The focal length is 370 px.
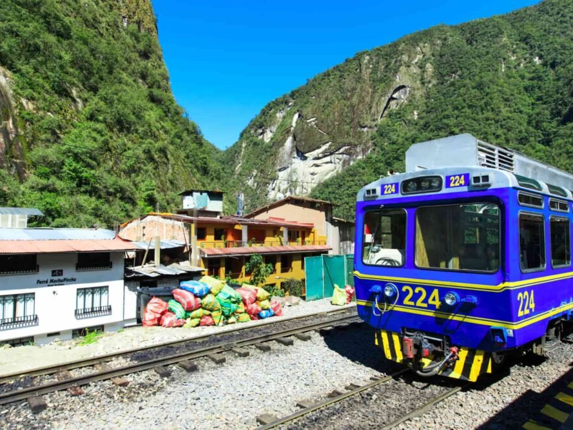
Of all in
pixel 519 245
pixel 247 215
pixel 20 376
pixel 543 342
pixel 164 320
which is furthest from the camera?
pixel 247 215

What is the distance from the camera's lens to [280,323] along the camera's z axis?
13.7 meters

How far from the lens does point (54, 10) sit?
1522 inches

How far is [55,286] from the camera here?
13.2 m

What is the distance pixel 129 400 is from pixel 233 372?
7.07 feet

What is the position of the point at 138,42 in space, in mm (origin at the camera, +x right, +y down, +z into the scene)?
(-22144, -25760, 54492)

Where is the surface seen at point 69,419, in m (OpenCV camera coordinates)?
(-3.62, 3.41, 6.06)

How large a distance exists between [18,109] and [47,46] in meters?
9.21

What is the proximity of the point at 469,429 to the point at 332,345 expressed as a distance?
4.66m

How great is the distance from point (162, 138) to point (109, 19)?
19.8 m

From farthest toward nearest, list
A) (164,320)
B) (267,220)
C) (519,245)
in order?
(267,220)
(164,320)
(519,245)

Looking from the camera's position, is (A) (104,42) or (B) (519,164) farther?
(A) (104,42)

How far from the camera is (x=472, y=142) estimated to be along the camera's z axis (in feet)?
22.2

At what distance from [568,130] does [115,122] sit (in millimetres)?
75278

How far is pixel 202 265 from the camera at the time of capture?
23.9 meters

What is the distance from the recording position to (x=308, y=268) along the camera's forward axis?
67.5 ft

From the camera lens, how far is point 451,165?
715 cm

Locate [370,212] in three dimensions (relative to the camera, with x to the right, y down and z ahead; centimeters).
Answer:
(162, -5, 725)

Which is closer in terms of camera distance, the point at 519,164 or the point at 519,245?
the point at 519,245

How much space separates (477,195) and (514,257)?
1038 mm

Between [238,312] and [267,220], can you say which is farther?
[267,220]

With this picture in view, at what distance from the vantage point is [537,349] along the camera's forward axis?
688cm

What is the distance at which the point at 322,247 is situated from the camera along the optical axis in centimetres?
3287
